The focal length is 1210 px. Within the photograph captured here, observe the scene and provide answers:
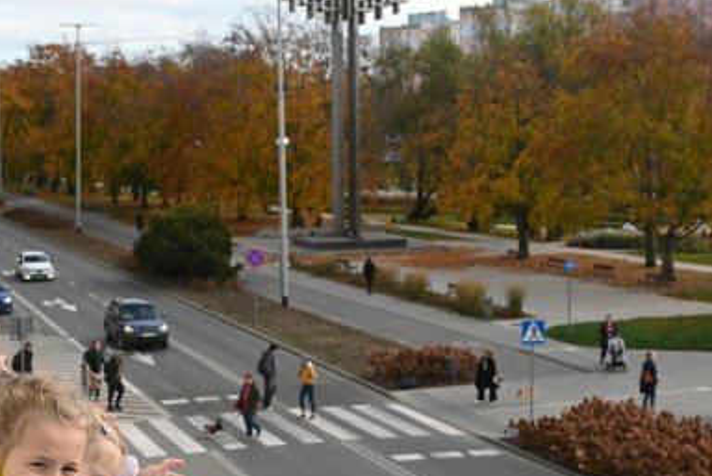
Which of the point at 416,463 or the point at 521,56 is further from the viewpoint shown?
the point at 521,56

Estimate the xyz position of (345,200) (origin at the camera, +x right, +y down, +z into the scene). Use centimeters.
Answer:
(-60, -220, 7222)

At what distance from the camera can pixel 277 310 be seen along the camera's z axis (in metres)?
42.5

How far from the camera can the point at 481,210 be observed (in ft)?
187

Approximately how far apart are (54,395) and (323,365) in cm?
2901

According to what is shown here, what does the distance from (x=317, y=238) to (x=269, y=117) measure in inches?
412

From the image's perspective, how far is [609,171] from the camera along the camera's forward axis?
161ft

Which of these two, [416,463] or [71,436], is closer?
[71,436]

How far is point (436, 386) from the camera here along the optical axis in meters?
29.7

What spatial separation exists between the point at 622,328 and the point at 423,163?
132 feet

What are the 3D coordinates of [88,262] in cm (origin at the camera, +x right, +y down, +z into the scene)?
(-1317, 119, 5975)

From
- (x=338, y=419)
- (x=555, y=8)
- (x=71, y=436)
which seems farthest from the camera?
(x=555, y=8)

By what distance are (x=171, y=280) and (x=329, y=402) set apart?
2362 centimetres

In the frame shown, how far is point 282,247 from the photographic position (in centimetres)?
4298

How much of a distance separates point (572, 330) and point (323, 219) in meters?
44.2

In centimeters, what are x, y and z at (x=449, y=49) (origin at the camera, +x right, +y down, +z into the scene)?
(607, -1224, 7878)

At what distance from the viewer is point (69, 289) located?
49460 mm

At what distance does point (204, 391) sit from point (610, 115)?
25000 mm

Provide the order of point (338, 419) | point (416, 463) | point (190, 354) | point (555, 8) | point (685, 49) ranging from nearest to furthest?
point (416, 463)
point (338, 419)
point (190, 354)
point (685, 49)
point (555, 8)

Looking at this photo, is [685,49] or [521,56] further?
[521,56]

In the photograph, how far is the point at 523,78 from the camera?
57680mm

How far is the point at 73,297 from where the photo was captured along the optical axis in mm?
47345

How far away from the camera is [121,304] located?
36931 mm
